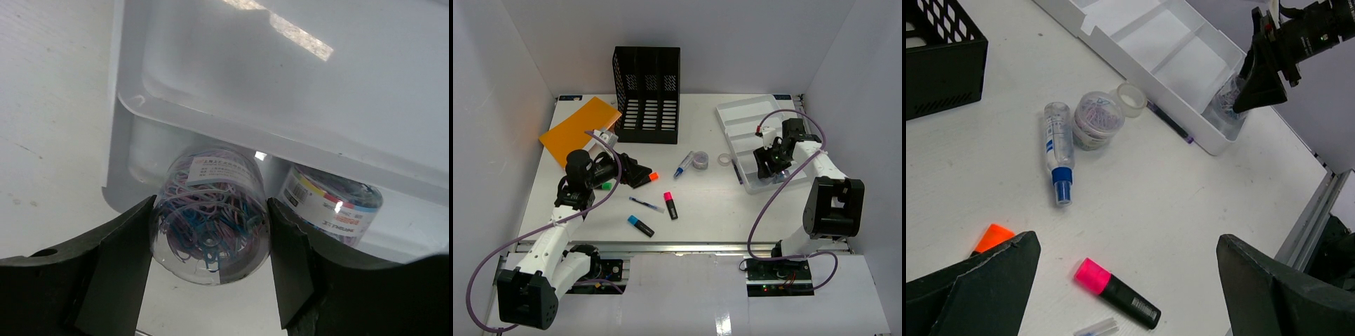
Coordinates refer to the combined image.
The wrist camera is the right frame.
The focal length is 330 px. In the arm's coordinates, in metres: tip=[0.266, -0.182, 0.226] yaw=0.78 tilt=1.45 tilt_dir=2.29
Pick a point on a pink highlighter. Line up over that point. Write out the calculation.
Pink highlighter: pixel (1118, 292)
Going straight down, the gripper lands at: (1032, 323)
Offset right in the picture ≈ 0.078 m
Offset up in the picture ≈ 0.036 m
Picture right, in the arm's axes = (cos(yaw), sin(yaw)) = (cos(0.78), sin(0.78)) = (0.711, 0.703)
Picture up, in the arm's axes = (-sin(yaw), cos(yaw)) = (-0.703, 0.711)
Move = offset right × picture right + offset up × picture up = 0.078 × (0.711, 0.703) + 0.036 × (-0.703, 0.711) = (0.030, 0.080) m
New position = tip + move = (0.266, -0.182) + (0.030, 0.080) = (0.296, -0.102) m
Length of the move = √(0.030² + 0.080²) = 0.085 m
Lined up to begin with (within 0.02 m)? 0.085 ≥ 0.02, so no
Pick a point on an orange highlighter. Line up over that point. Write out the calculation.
Orange highlighter: pixel (992, 237)
Going straight down, the gripper lands at: (1032, 323)
Offset right in the picture ≈ -0.053 m
Offset up in the picture ≈ 0.071 m
Picture right, in the arm's axes = (cos(yaw), sin(yaw)) = (cos(0.78), sin(0.78)) = (0.711, 0.703)
Picture up, in the arm's axes = (-sin(yaw), cos(yaw)) = (-0.703, 0.711)
Move = offset right × picture right + offset up × picture up = -0.053 × (0.711, 0.703) + 0.071 × (-0.703, 0.711) = (-0.088, 0.013) m
New position = tip + move = (0.266, -0.182) + (-0.088, 0.013) = (0.178, -0.169) m
Length of the move = √((-0.088)² + 0.013²) = 0.089 m
Lined up to begin with (within 0.02 m)? 0.089 ≥ 0.02, so no
